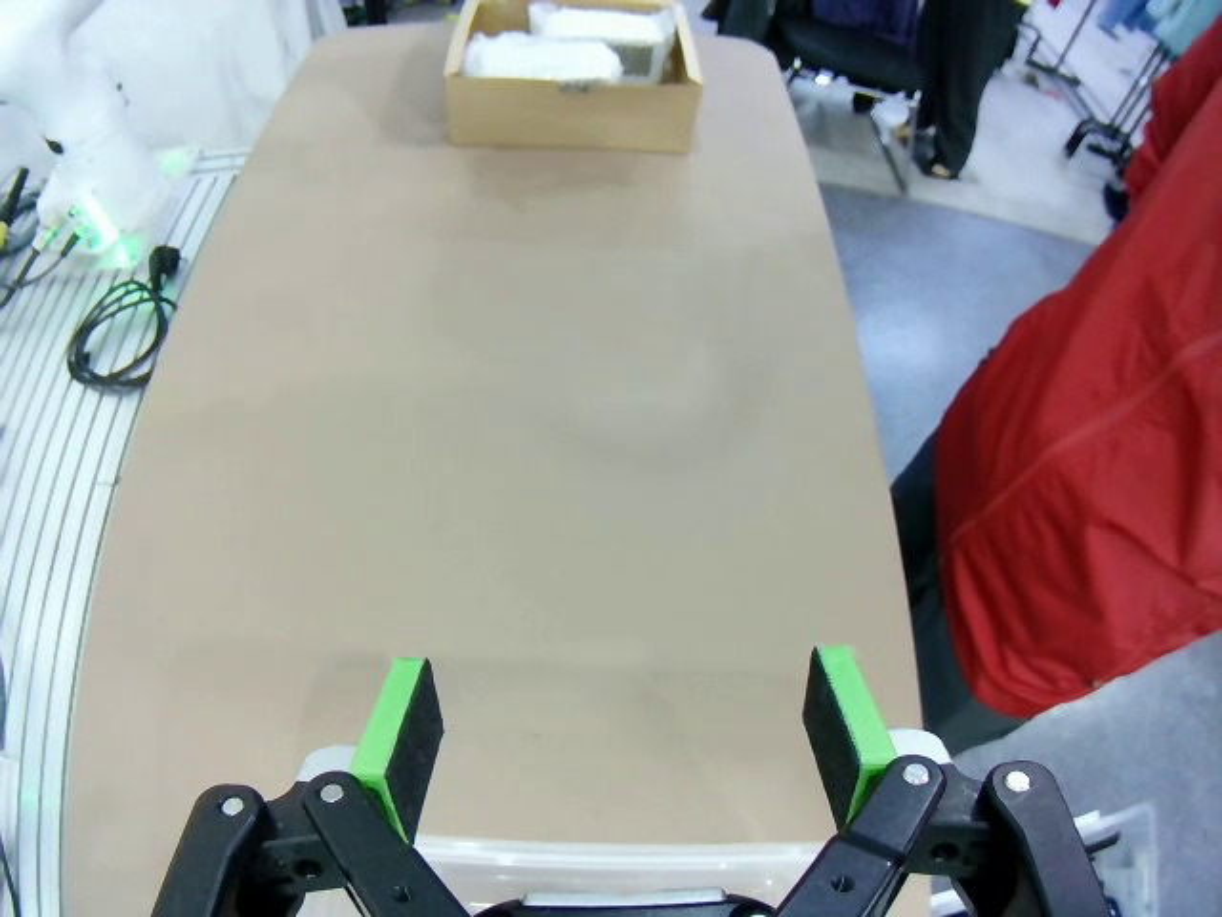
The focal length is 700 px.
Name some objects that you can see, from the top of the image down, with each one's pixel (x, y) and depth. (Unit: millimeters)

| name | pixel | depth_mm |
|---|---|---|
| white plastic package | [642, 42] | 640 |
| white plastic package | [527, 56] | 587 |
| black office chair | [875, 67] | 1686 |
| cardboard box | [480, 111] | 601 |
| clear plastic bin | [1127, 870] | 1142 |
| clear plastic bin | [482, 874] | 282 |

